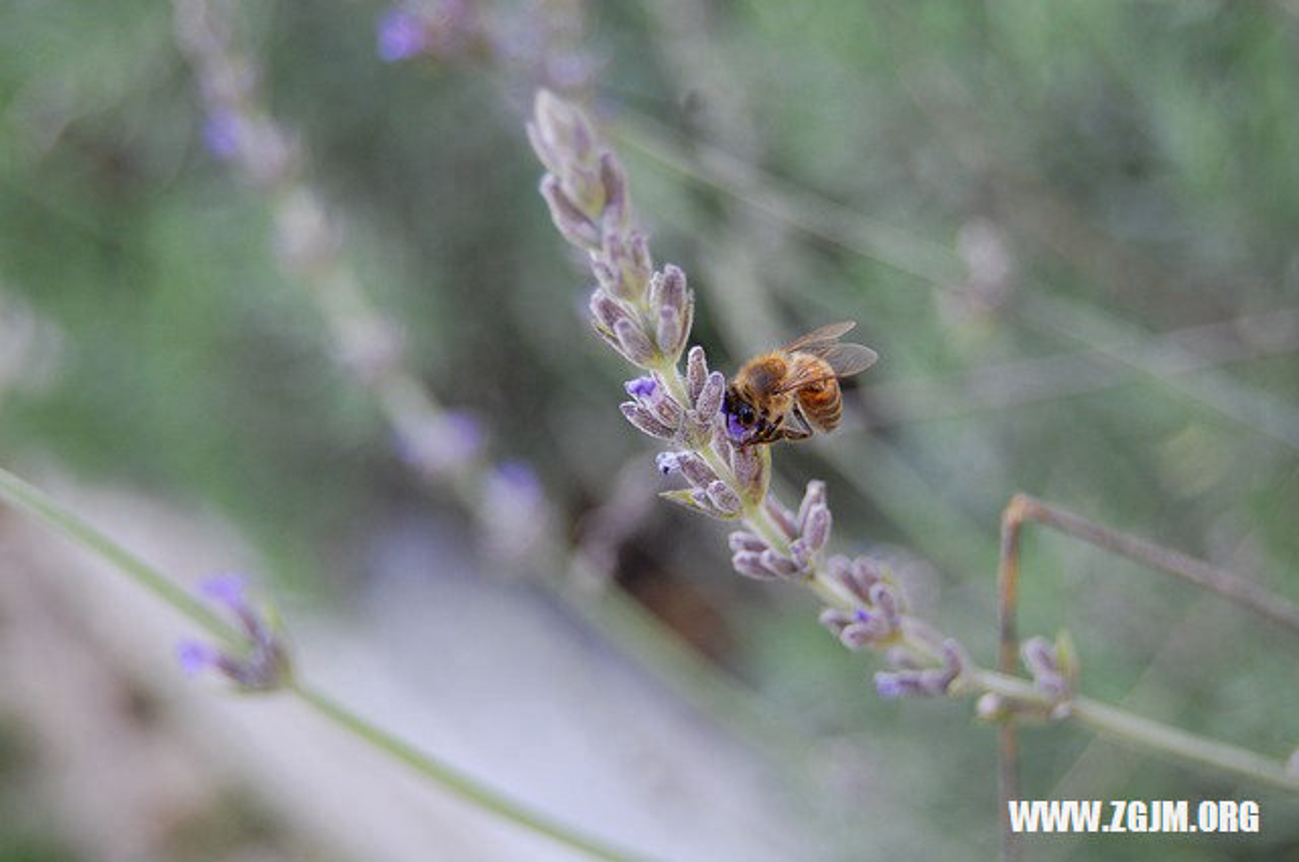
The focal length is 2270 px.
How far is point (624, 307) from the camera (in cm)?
17.0
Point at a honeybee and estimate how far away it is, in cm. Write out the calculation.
Location: (794, 388)
Opposite edges: (727, 433), (861, 345)
Size in the image = √((861 − 727)² + (433 − 345)²) = 160 px
Physical size ≈ 1.4 cm
Depth = focal length × physical size / size in the image = 2270 × 1.4 / 160 = 19.9 cm
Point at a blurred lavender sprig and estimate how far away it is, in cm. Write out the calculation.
Location: (250, 645)
Opposite edges: (206, 581), (268, 690)
Size in the image = √((268 − 206)² + (690 − 581)²) = 125 px
Physical size ≈ 1.2 cm
Depth = focal length × physical size / size in the image = 2270 × 1.2 / 125 = 21.8 cm
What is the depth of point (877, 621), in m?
0.186
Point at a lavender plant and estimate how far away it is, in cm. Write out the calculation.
Location: (699, 420)
Opposite edges: (528, 124), (902, 692)
Size in the image = √((902 − 528)² + (692 − 124)²) = 680 px
Physical size ≈ 5.2 cm
Depth = focal length × physical size / size in the image = 2270 × 5.2 / 680 = 17.4 cm
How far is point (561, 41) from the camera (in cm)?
26.3
